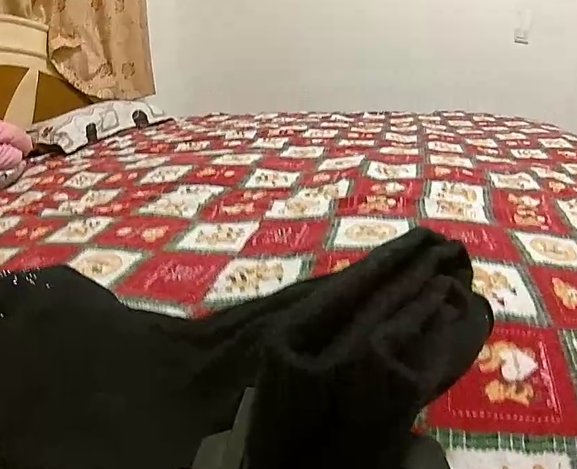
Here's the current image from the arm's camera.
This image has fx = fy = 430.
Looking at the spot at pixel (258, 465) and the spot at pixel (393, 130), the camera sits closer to the spot at pixel (258, 465).
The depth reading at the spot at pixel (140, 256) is 419 millimetres.
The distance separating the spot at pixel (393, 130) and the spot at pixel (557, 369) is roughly 955 millimetres.
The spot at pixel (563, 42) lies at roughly 1914 millimetres from the camera.
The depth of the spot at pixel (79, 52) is 1488 millimetres.
